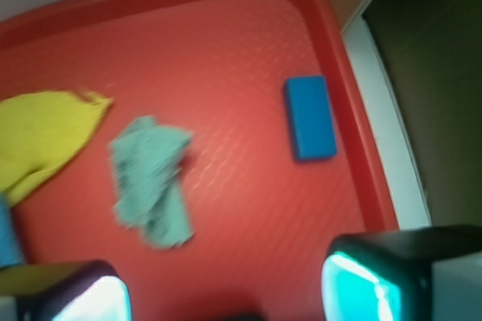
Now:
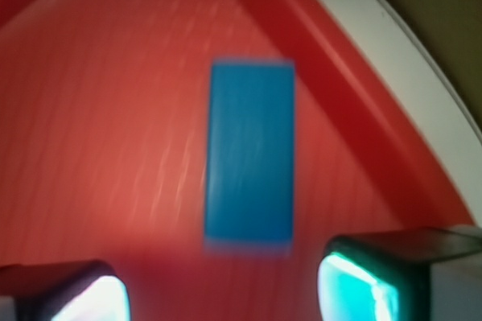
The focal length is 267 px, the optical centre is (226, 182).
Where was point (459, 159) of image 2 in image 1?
[395, 157]
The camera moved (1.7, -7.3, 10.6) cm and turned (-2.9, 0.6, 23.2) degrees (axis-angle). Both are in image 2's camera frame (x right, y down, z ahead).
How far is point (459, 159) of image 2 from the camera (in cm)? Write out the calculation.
Same point in image 1: (395, 157)
Lens distortion: too large to triangulate
Depth by eye ≈ 10.4 cm
